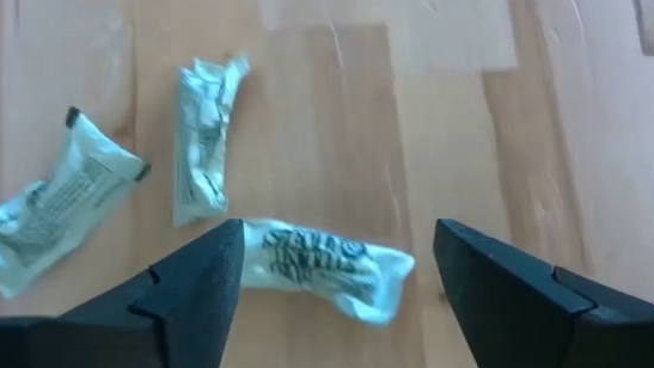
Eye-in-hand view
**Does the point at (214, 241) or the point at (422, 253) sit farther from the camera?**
Between the point at (214, 241) and the point at (422, 253), the greater distance from the camera belongs to the point at (422, 253).

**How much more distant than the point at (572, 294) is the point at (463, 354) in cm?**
The difference in camera distance, the point at (463, 354) minus the point at (572, 294), is 4.9cm.

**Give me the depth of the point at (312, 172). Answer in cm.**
The estimated depth of the point at (312, 172) from the camera is 12.3cm.

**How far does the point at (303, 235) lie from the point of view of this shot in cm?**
The estimated depth of the point at (303, 235) from the camera is 11.2cm.

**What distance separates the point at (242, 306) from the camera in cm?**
From the lens, the point at (242, 306) is about 11.7cm away.

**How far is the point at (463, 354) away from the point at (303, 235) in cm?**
The Euclidean distance from the point at (463, 354) to the point at (303, 235) measures 6.0cm.

